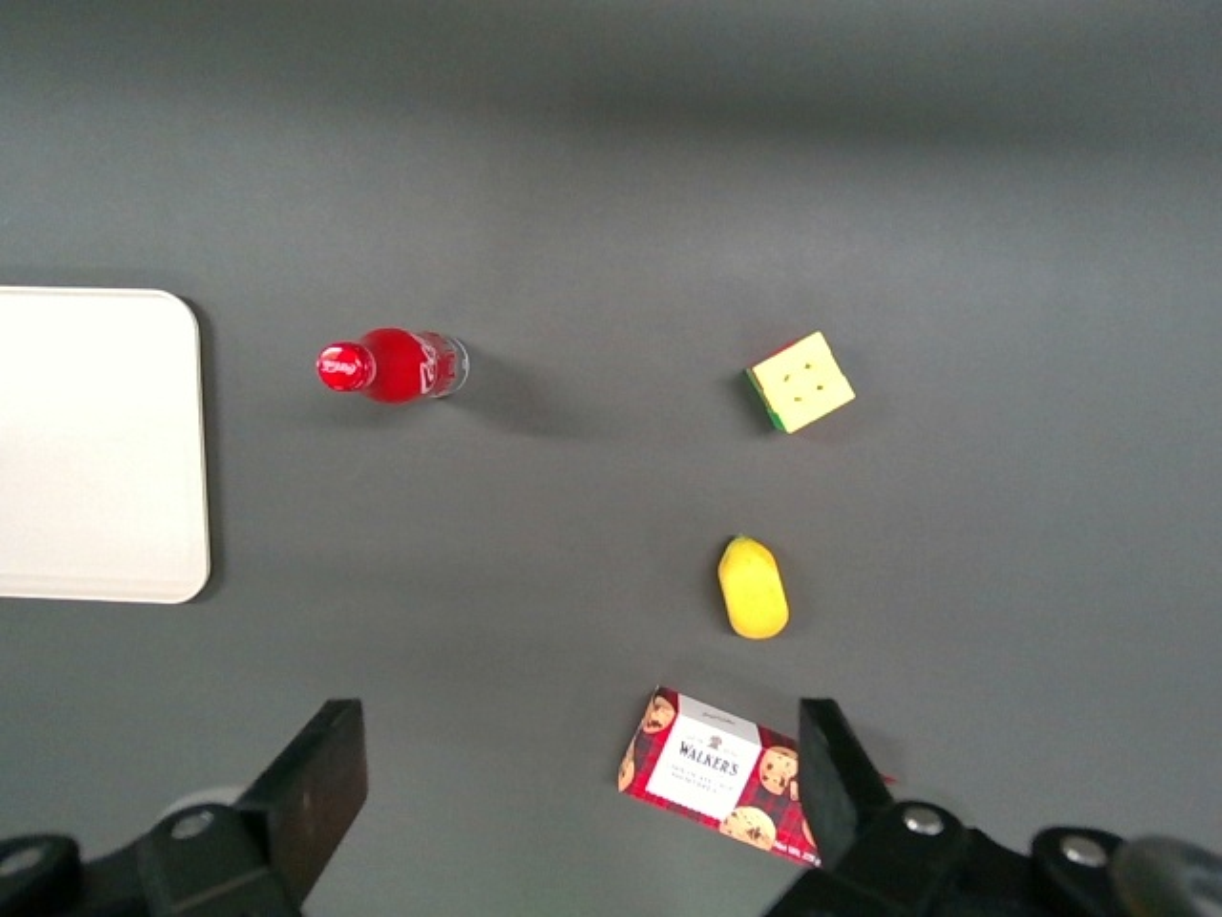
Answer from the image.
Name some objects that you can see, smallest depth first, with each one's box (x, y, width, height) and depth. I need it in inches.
red soda bottle: [317, 329, 153, 74]; 17.3 in
yellow puzzle cube: [747, 332, 108, 102]; 20.9 in
red cookie box: [619, 688, 200, 177]; 23.0 in
white tray: [0, 287, 210, 317]; 24.2 in

